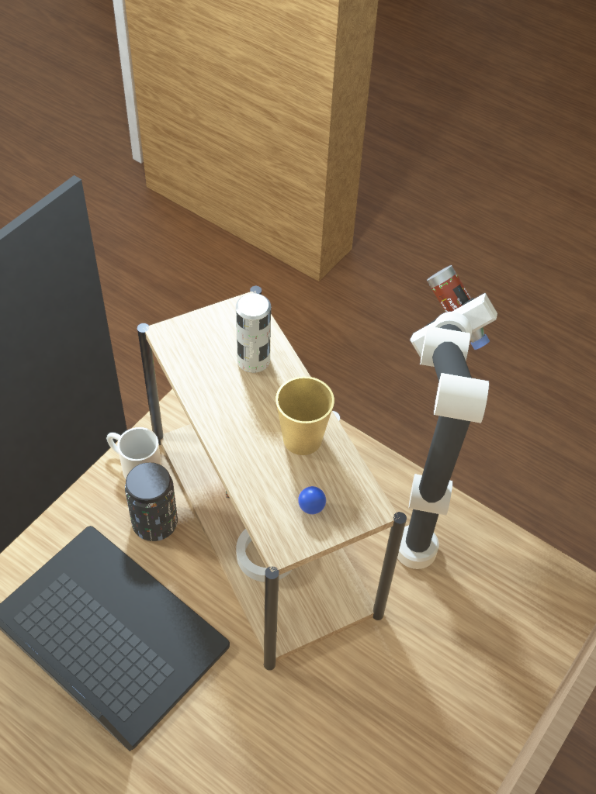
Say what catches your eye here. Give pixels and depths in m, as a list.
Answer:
- can (253, 333): 1.483 m
- laptop (111, 635): 1.622 m

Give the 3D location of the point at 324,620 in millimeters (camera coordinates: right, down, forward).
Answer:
(45, 373, 1646)

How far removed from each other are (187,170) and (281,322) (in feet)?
1.885

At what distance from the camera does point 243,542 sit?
1703 millimetres

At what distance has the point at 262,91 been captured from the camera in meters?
2.602

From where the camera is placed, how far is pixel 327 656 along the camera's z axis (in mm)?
1626

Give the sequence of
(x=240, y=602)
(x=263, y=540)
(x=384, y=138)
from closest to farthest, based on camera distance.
(x=263, y=540)
(x=240, y=602)
(x=384, y=138)

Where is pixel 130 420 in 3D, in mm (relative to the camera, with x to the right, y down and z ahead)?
(-451, 64, 2661)

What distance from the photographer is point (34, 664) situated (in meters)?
1.602

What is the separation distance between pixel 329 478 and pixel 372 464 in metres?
0.419

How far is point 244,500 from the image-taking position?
1422 mm

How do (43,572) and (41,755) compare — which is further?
(43,572)

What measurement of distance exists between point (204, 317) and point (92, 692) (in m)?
0.627

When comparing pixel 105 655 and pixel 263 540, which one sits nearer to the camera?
pixel 263 540

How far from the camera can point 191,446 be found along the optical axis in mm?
1849

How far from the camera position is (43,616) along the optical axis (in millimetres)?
1639

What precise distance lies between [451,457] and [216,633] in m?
0.514

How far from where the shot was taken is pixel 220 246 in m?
3.074
